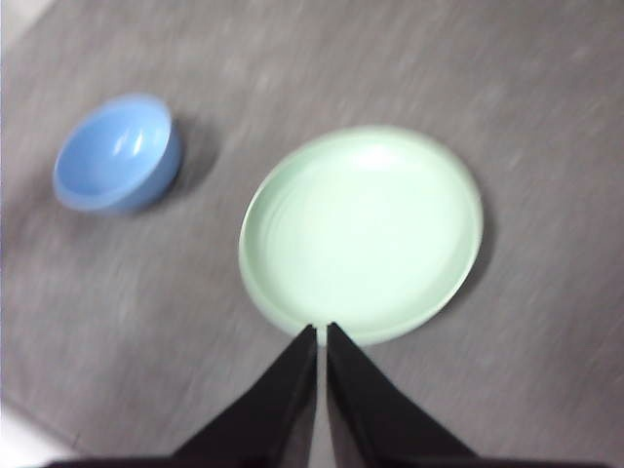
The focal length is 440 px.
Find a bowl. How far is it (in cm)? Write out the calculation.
Pixel: (115, 152)
Edges: (58, 153), (181, 153)
Apparent size = 181 - 58 = 123 px
True size ~ 13.4 cm
Depth = focal length * true size / apparent size = 440 * 13.4 / 123 = 47.9 cm
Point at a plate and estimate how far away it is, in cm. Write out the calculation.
Pixel: (361, 233)
Edges: (243, 218), (478, 249)
Apparent size = sqrt((478 - 243)**2 + (249 - 218)**2) = 237 px
True size ~ 19.8 cm
Depth = focal length * true size / apparent size = 440 * 19.8 / 237 = 36.8 cm
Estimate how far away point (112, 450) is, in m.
0.357
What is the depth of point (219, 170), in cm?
46.9
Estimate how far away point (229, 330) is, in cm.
37.8
